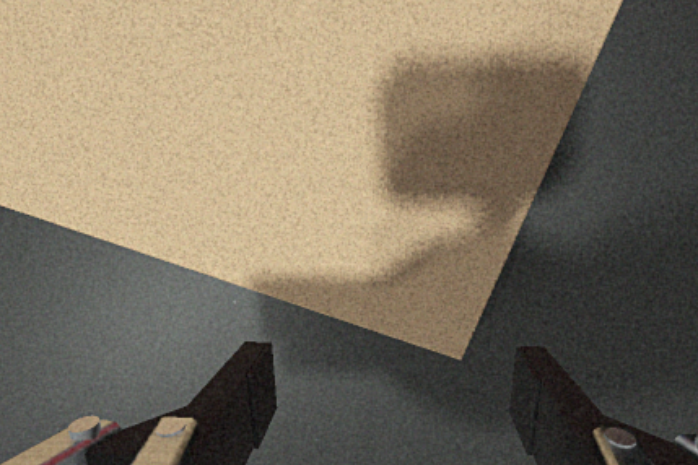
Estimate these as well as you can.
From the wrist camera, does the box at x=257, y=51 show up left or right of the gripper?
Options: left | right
left

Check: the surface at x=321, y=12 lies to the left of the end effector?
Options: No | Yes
Yes

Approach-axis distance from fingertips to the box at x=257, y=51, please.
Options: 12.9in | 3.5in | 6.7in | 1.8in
1.8in

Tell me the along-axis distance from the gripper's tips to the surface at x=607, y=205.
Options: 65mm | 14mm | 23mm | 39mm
65mm

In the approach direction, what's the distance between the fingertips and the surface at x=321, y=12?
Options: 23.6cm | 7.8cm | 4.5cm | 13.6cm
4.5cm

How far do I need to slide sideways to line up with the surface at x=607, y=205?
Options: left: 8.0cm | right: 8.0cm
right: 8.0cm

